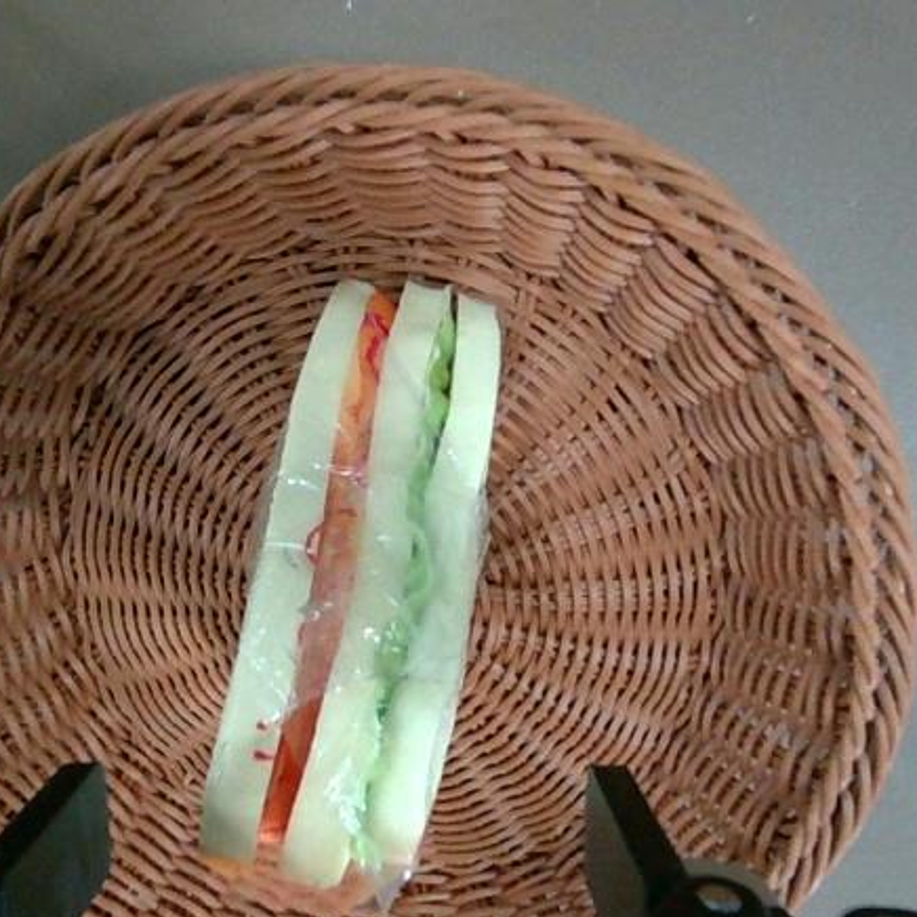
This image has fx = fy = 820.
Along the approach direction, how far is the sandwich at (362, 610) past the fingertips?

~1.7 cm

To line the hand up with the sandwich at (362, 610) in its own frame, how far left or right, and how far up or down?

right 0.1 cm, up 2.9 cm

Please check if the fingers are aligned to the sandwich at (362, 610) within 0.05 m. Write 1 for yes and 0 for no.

1

